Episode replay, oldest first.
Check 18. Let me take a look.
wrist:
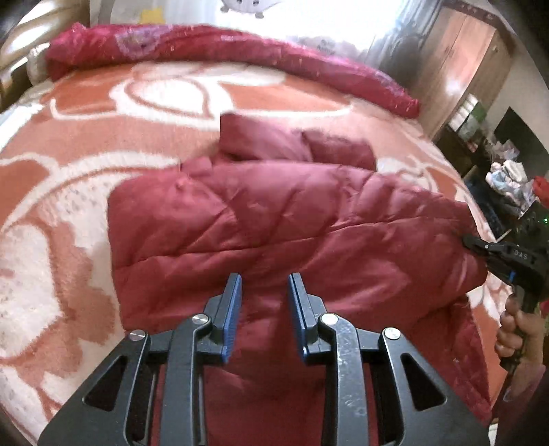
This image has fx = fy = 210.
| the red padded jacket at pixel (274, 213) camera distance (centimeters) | 13.6 |
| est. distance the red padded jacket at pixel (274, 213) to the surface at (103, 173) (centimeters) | 25.2 |
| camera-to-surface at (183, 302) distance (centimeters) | 11.4 |
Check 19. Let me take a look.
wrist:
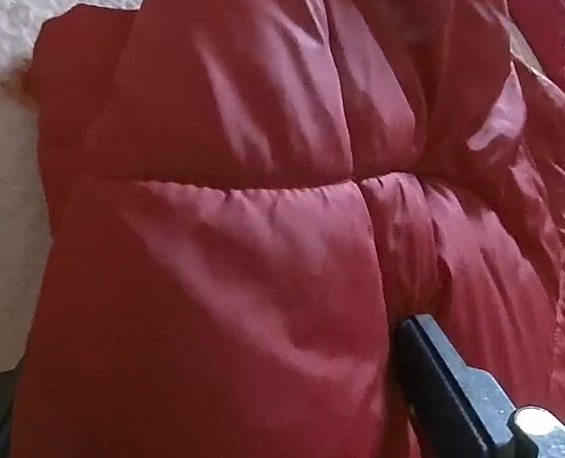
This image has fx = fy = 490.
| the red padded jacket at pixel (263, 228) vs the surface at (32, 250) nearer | red padded jacket at pixel (263, 228) |
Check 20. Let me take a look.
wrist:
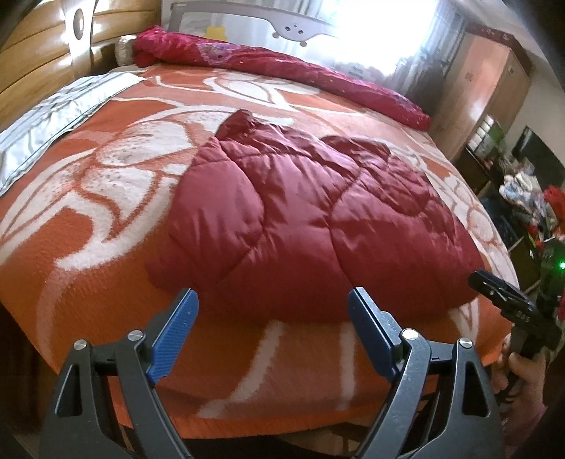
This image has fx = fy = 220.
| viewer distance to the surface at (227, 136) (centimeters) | 29.5 |
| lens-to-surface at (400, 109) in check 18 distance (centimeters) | 76.5 |
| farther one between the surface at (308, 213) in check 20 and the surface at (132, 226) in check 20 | surface at (132, 226) in check 20 |
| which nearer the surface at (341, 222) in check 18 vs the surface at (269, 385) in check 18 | surface at (269, 385) in check 18 |
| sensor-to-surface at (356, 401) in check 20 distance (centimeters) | 19.3 |
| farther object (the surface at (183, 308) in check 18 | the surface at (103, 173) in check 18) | surface at (103, 173) in check 18 |
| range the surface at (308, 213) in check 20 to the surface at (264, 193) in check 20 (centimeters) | 4.5 |
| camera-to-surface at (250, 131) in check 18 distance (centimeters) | 25.6 |
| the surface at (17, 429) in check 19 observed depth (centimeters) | 6.8 |
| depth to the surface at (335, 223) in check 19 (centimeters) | 9.3 |
